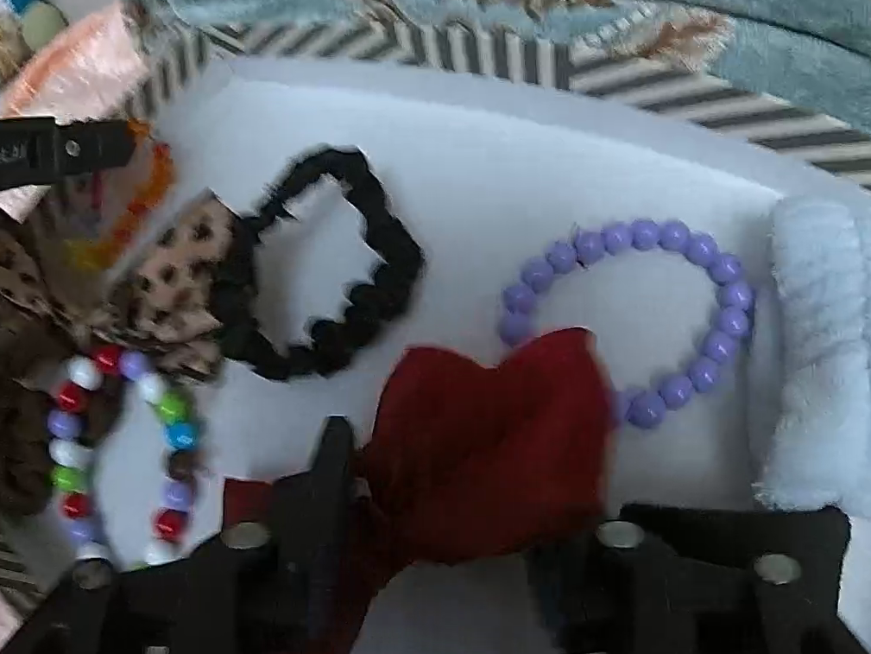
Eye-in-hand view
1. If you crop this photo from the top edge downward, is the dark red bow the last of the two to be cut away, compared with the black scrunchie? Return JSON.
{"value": "yes"}
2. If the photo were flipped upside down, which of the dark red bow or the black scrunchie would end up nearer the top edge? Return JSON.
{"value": "the dark red bow"}
